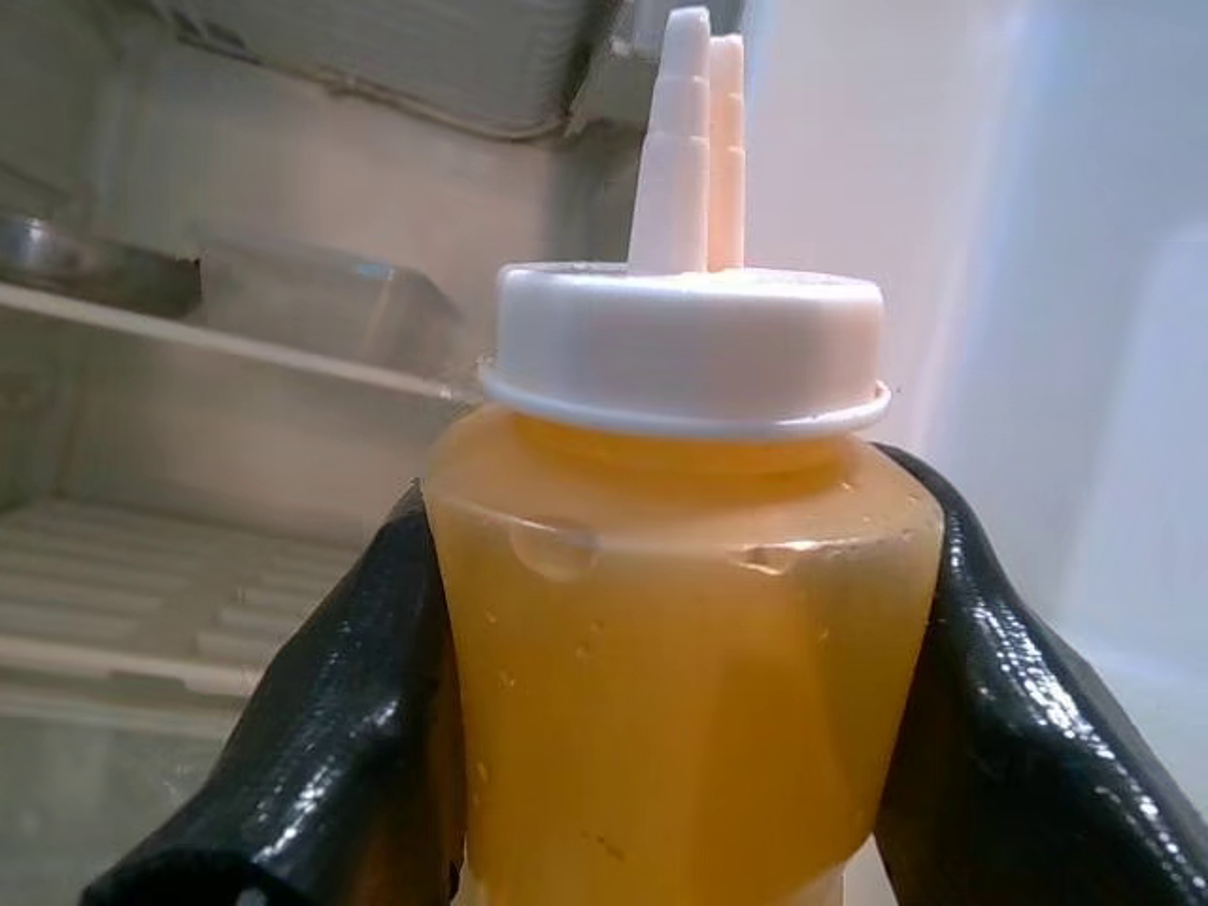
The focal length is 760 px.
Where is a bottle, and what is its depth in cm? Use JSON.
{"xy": [689, 570], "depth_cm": 5.5}
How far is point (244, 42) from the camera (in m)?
0.526
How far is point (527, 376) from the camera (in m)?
0.063
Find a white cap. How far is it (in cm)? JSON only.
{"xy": [655, 344], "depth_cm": 5.7}
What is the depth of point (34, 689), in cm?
35.7
